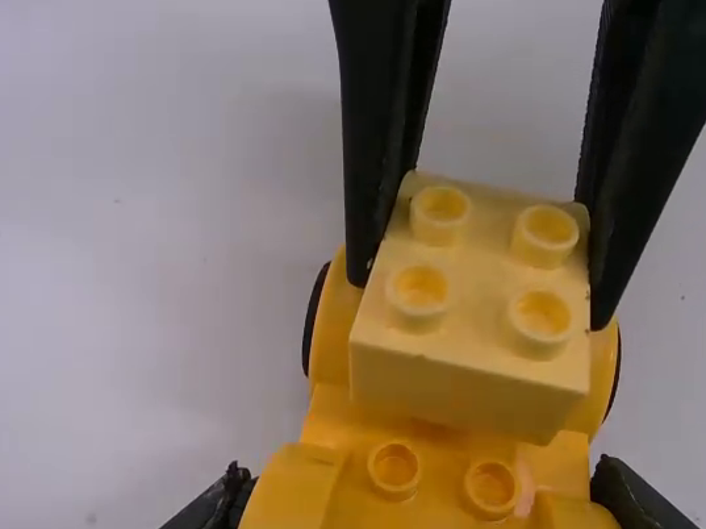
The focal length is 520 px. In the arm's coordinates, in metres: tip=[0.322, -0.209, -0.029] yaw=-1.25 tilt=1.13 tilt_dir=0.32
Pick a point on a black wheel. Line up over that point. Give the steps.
Black wheel: pixel (310, 321)
Where the gripper would land: (401, 496)
Error right in the picture ≈ -0.018 m
Error up in the picture ≈ 0.031 m
Picture right, in the arm's axes = (cos(yaw), sin(yaw)) = (cos(-1.25), sin(-1.25)) = (0.315, -0.949)
Picture up, in the arm's axes = (-sin(yaw), cos(yaw)) = (0.949, 0.315)
Move = error right · picture right + error up · picture up = -0.018 · (0.315, -0.949) + 0.031 · (0.949, 0.315) = (0.024, 0.027) m
Target = tip + move = (0.322, -0.209) + (0.024, 0.027) = (0.346, -0.182) m
Distance to move = √(0.024² + 0.027²) = 0.036 m
Already lined up (within 0.02 m)? 0.036 ≥ 0.02, so no
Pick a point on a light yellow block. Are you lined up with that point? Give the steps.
Light yellow block: pixel (471, 330)
Where the gripper would land: (401, 496)
Error right in the picture ≈ 0.010 m
Error up in the picture ≈ 0.011 m
Picture right, in the arm's axes = (cos(yaw), sin(yaw)) = (cos(-1.25), sin(-1.25)) = (0.315, -0.949)
Picture up, in the arm's axes = (-sin(yaw), cos(yaw)) = (0.949, 0.315)
Move = error right · picture right + error up · picture up = 0.010 · (0.315, -0.949) + 0.011 · (0.949, 0.315) = (0.014, -0.006) m
Target = tip + move = (0.322, -0.209) + (0.014, -0.006) = (0.336, -0.215) m
Distance to move = √(0.014² + (-0.006)²) = 0.015 m
Lined up (within 0.02 m)? 0.015 < 0.02, so yes
